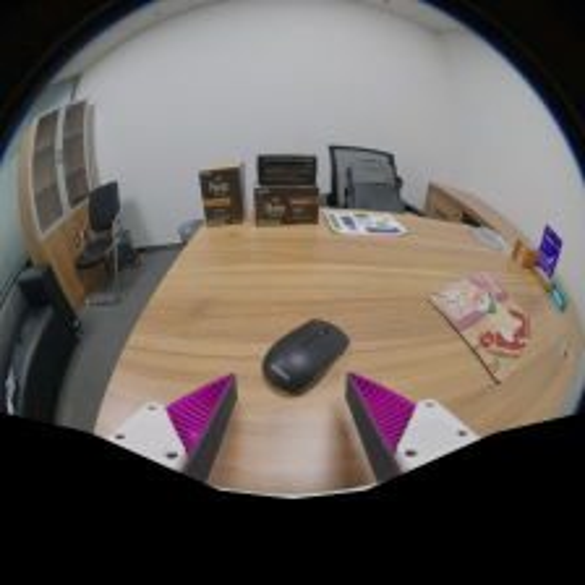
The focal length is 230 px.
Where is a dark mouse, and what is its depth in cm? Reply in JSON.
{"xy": [296, 361], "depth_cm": 22.0}
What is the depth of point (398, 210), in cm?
109.3
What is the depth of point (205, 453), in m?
0.076
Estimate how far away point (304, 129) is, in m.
1.309
